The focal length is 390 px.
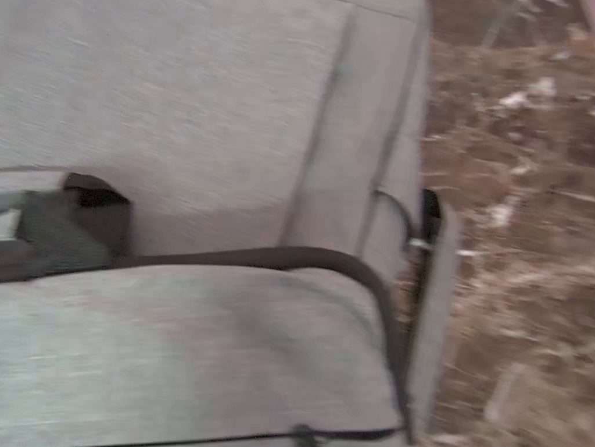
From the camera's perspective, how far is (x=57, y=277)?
0.489 feet

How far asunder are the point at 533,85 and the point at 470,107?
0.175 feet

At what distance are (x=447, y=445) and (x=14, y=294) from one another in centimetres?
27.0

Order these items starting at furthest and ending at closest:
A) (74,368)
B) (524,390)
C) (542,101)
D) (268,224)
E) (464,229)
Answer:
(542,101) > (464,229) > (524,390) > (268,224) > (74,368)

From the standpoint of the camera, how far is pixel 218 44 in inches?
10.03

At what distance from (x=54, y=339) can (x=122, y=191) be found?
96 millimetres

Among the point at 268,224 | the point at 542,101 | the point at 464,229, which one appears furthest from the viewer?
the point at 542,101

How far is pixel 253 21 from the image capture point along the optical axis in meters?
0.26

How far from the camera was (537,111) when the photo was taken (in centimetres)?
36.8

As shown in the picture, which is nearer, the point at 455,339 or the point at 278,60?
the point at 278,60

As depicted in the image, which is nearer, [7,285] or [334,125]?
[7,285]

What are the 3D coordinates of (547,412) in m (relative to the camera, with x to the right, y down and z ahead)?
(0.151, 0.114, 0.295)

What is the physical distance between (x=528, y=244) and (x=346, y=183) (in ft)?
0.52

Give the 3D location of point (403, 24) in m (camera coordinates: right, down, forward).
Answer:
(0.063, -0.119, 0.289)

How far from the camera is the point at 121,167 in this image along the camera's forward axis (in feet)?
0.72

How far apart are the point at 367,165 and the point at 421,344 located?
0.396 ft

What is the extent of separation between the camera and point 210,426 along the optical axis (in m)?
0.15

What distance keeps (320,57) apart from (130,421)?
22.2 cm

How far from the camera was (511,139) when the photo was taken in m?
0.36

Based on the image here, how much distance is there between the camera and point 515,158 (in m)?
0.35

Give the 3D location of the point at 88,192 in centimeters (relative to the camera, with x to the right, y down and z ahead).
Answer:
(-11.1, -1.6, 18.8)

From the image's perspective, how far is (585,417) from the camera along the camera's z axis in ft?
0.98

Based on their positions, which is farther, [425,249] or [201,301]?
[425,249]
